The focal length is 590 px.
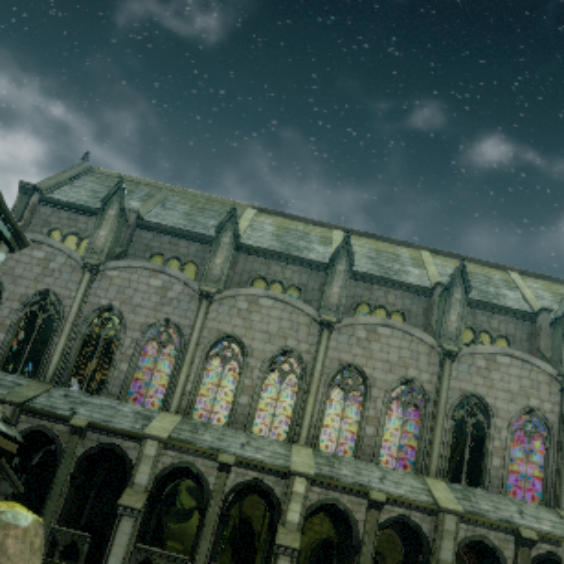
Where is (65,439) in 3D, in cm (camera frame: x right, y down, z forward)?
(-869, 643, 2263)

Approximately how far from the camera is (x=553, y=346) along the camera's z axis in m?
30.0

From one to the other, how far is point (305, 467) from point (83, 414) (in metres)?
9.37

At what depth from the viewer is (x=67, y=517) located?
23.6 meters

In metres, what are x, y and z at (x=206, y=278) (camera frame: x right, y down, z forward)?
(-3.75, 0.04, 29.23)

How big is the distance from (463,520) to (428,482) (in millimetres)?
2504

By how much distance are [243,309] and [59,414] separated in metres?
10.1

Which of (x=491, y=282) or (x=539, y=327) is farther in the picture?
(x=491, y=282)

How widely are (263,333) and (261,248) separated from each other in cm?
708

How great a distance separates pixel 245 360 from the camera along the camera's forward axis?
27727 mm

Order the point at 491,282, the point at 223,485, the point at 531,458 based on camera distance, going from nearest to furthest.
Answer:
the point at 223,485 < the point at 491,282 < the point at 531,458

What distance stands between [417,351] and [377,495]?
8.61m

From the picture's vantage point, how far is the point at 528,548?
72.0ft

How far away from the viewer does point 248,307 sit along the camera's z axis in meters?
29.0

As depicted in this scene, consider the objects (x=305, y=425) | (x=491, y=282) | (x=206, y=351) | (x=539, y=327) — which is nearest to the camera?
(x=305, y=425)

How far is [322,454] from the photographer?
83.1 feet

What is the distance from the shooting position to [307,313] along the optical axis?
2899 cm

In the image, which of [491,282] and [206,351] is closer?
[206,351]

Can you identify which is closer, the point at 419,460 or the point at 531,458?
the point at 419,460

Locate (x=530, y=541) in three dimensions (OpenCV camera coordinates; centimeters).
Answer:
(954, 1007, 2176)

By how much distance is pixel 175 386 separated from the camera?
26.5 meters

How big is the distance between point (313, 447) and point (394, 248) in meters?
17.7

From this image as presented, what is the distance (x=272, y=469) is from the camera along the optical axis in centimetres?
2262
